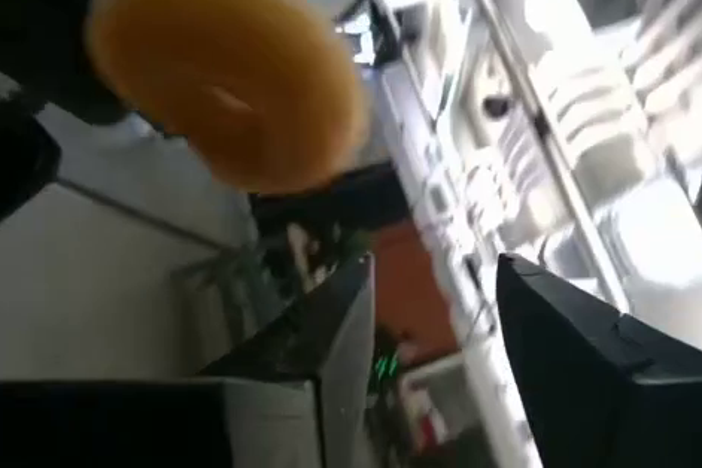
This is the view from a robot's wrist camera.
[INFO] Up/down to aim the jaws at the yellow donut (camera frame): up
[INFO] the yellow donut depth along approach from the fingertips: 16mm
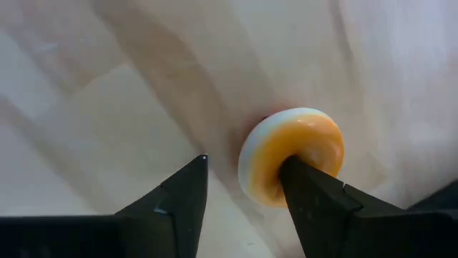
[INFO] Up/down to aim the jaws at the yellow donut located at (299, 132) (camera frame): up
